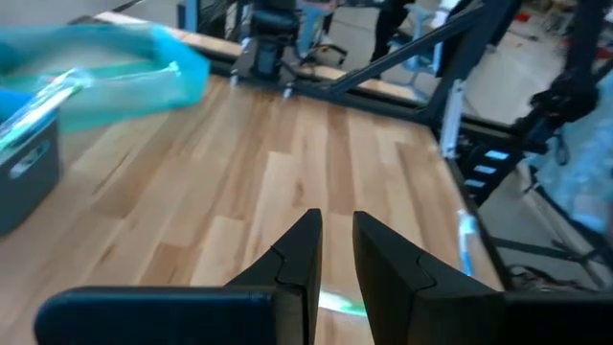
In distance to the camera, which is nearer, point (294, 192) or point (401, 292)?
point (401, 292)

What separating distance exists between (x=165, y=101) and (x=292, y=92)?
9.70 inches

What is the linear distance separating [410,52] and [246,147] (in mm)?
359

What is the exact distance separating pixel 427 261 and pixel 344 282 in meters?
0.283

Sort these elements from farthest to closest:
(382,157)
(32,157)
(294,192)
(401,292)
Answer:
(382,157) → (294,192) → (32,157) → (401,292)

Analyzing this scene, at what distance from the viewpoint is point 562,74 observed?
612 mm

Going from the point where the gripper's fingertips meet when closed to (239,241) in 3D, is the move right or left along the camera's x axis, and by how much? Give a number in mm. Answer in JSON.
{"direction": "left", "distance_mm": 86}

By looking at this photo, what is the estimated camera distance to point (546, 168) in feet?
6.971

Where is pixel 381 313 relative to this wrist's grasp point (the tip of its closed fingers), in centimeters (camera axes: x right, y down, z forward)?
(0.8, 1.5, -3.4)

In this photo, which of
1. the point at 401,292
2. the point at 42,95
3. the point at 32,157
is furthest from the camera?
the point at 42,95

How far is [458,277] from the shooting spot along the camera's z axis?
62 millimetres

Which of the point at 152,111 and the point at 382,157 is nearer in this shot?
the point at 152,111

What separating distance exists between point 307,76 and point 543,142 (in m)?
0.540

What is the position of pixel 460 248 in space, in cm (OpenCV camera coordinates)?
(20.3, 9.9, 41.3)

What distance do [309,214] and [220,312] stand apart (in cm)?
6.8

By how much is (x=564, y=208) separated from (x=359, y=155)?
2.164 metres

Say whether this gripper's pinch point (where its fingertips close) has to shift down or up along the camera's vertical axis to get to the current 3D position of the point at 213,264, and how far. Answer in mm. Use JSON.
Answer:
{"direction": "down", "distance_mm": 72}

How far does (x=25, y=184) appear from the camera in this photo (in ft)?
0.941

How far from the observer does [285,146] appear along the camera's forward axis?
49.5cm

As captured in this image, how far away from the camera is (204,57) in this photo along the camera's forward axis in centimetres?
65.2

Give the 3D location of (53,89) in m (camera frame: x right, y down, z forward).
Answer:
(-0.261, -0.087, 0.313)

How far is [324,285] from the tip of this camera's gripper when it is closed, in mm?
237

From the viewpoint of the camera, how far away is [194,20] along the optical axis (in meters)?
1.574

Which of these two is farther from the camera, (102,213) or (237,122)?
(237,122)

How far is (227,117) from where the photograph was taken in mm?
517

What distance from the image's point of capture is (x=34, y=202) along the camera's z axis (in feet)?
1.016

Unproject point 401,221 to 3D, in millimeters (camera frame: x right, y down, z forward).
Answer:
(129, 65, 427)
